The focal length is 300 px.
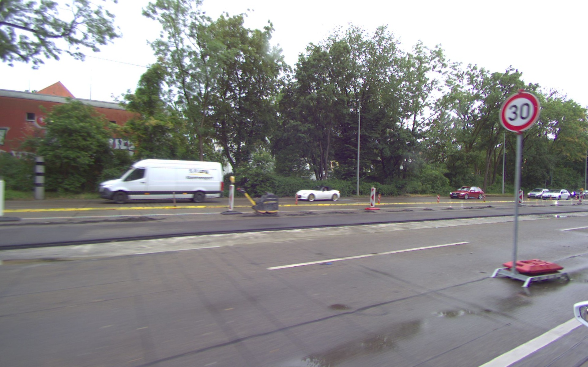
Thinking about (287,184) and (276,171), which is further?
(276,171)

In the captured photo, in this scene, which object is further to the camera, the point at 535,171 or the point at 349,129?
the point at 535,171

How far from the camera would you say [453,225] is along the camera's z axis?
35.8 ft

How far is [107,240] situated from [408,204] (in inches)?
679

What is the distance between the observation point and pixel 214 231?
29.1 ft

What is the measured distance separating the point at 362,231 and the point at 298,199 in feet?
43.6

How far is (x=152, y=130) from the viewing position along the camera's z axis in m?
22.3

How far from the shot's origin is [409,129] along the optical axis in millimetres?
33623

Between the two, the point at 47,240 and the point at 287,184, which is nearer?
the point at 47,240

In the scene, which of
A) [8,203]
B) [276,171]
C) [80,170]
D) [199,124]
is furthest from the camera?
[276,171]

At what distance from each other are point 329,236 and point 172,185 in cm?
1319

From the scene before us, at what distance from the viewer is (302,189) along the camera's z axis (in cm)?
2460

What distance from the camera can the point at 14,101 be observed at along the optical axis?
76.7ft

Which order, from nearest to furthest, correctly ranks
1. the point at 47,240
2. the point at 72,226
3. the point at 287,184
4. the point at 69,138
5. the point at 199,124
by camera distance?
1. the point at 47,240
2. the point at 72,226
3. the point at 69,138
4. the point at 199,124
5. the point at 287,184

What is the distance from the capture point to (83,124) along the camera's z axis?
18.1 meters

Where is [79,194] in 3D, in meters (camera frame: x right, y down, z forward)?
(-13.51, 0.55, 18.81)

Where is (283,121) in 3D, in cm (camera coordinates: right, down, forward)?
(-133, -642, 3133)

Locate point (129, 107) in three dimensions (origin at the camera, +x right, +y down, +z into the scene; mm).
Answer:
(-12125, -5482, 21918)

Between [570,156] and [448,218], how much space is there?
69348 mm

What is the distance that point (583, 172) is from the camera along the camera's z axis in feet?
235

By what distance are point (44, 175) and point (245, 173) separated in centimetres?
1308

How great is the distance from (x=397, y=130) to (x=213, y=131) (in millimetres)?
18847

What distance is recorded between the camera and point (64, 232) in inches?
304
